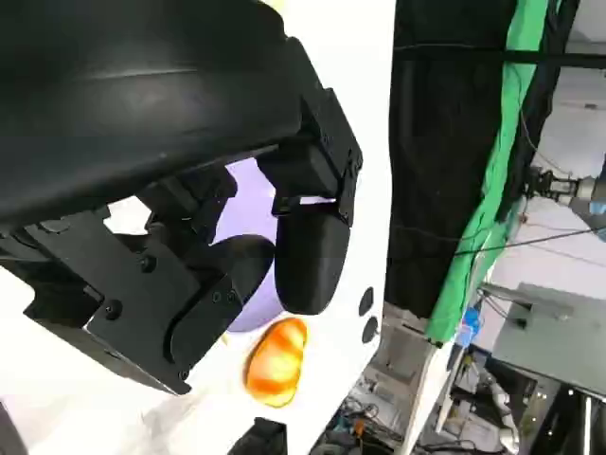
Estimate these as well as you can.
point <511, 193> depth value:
1153 millimeters.
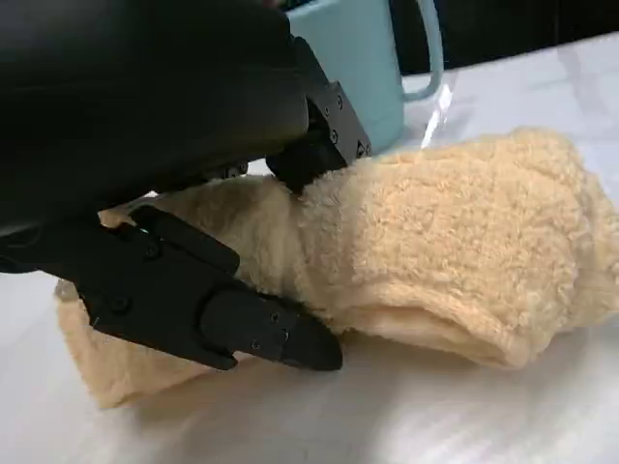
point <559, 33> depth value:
618 millimeters.
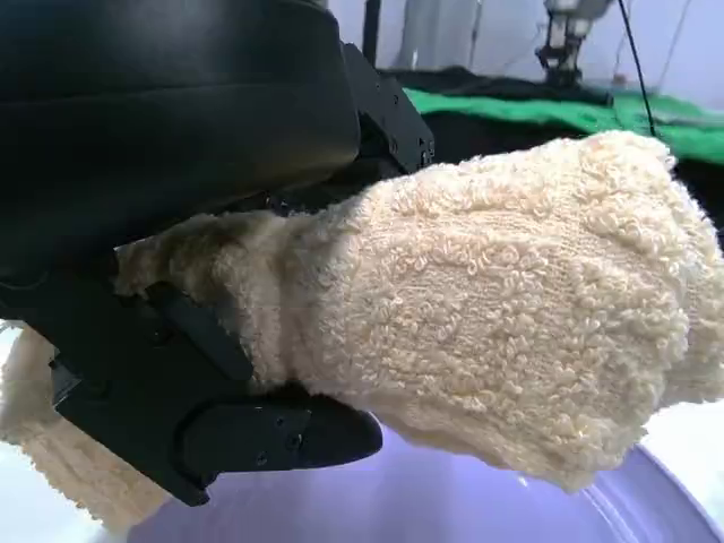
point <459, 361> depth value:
84 millimeters.
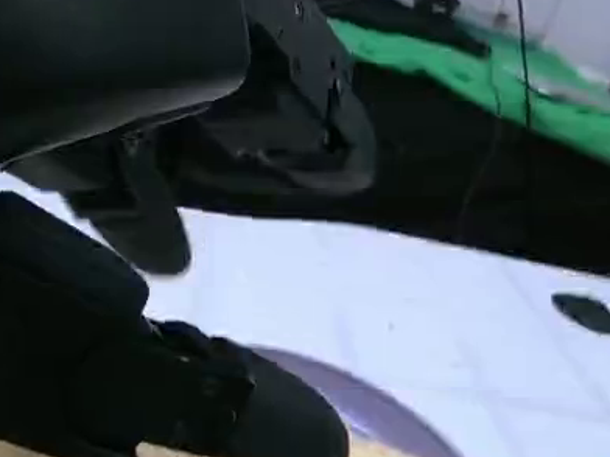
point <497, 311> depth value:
472 millimeters.
